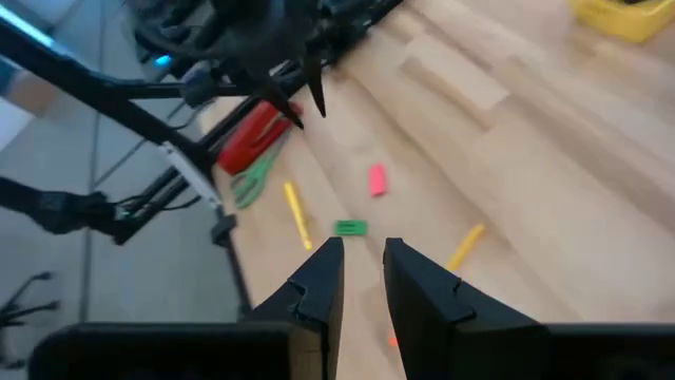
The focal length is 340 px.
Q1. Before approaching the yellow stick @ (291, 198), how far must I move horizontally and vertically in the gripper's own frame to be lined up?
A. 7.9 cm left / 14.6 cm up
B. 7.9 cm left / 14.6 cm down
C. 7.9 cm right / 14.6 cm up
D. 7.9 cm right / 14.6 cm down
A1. B

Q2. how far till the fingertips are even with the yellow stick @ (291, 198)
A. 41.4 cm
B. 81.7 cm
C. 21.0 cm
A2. A

